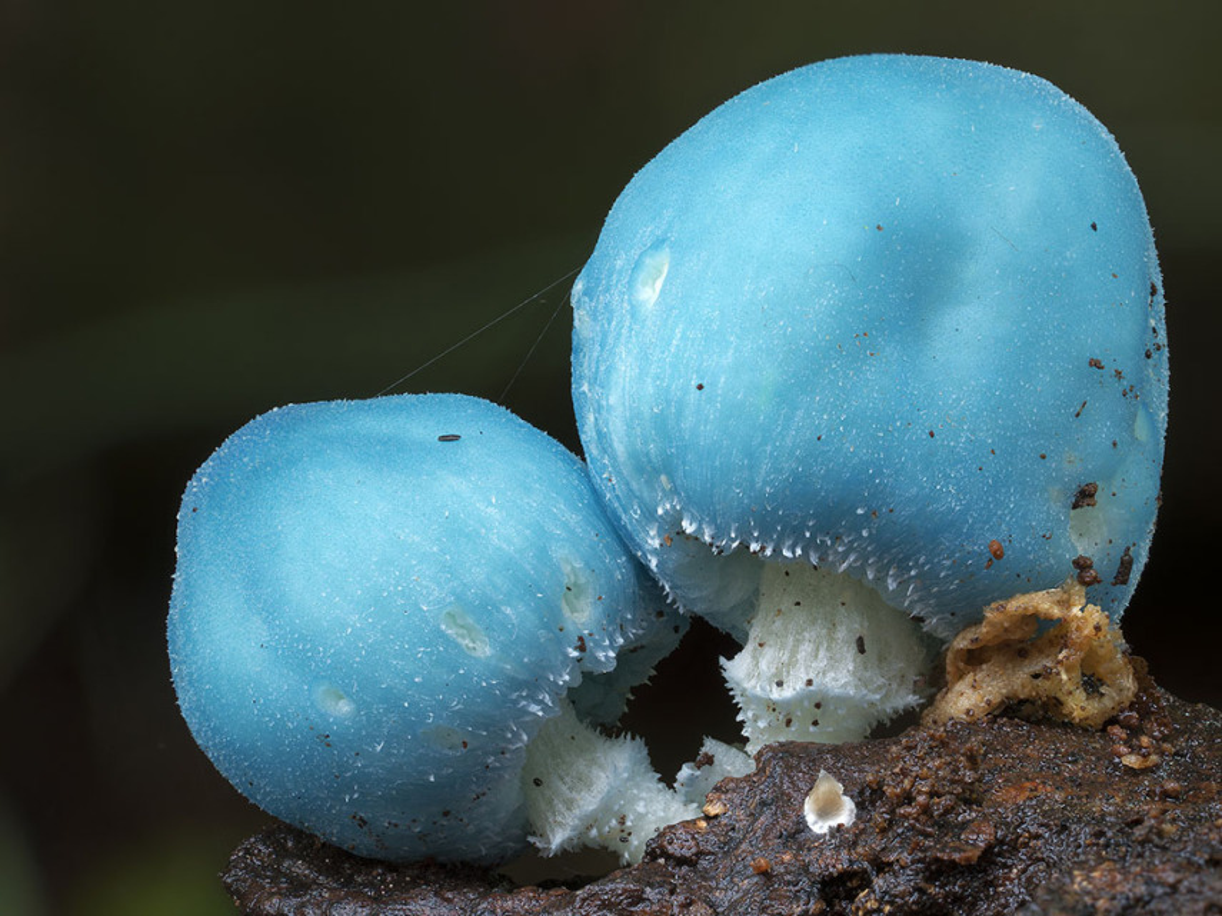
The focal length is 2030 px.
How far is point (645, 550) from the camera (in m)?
0.047
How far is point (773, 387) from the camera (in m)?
0.043
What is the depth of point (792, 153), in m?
0.044
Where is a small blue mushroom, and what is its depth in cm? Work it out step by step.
Position in the image: (875, 370)
Endpoints: (755, 742), (972, 62)
Span in pixels = √((972 - 755)² + (742 - 62)²) = 714 px
True span ≈ 1.5 cm
Distance = focal length · true span / span in pixels = 2030 · 1.5 / 714 = 4.3 cm
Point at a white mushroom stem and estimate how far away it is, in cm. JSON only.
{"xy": [825, 659], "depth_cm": 4.7}
